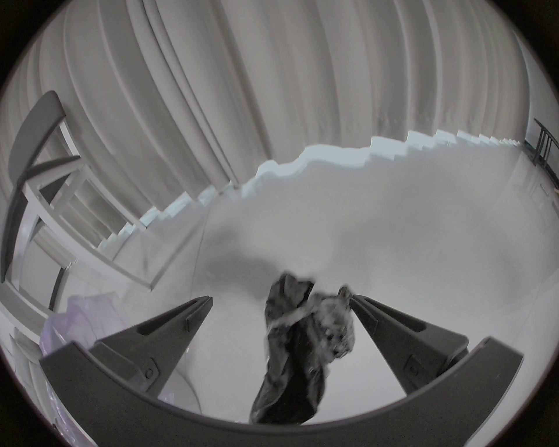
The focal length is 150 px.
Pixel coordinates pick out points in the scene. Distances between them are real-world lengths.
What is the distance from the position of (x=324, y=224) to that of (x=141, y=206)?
0.81 meters

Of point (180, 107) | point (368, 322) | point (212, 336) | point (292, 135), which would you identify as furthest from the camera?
point (292, 135)

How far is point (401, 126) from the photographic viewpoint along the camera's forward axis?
357 millimetres

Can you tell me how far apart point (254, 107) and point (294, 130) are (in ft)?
0.45

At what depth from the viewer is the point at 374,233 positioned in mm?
270

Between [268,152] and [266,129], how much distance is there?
87 millimetres

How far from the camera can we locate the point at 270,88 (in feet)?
1.01

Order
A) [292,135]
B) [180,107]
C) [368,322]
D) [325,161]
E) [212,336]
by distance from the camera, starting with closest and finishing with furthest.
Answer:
1. [368,322]
2. [212,336]
3. [180,107]
4. [292,135]
5. [325,161]

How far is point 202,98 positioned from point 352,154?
0.49m

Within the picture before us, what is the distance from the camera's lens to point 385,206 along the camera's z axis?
0.30 metres

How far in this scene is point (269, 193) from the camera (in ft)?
1.46

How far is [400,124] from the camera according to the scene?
1.163 ft

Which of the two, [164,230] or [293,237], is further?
[164,230]

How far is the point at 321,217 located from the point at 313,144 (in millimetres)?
325

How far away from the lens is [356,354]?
157 millimetres

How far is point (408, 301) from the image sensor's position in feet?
0.58

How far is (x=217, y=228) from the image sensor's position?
0.41 metres

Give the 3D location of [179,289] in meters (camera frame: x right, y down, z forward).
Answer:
(-0.238, 0.157, 0.306)

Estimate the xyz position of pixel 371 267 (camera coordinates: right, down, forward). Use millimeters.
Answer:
(163, 75, 233)

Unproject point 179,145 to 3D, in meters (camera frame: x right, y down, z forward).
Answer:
(-0.324, -0.257, 0.406)

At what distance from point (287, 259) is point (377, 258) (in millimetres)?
169

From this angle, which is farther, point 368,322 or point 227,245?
point 227,245

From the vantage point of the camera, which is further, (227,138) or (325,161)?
(325,161)
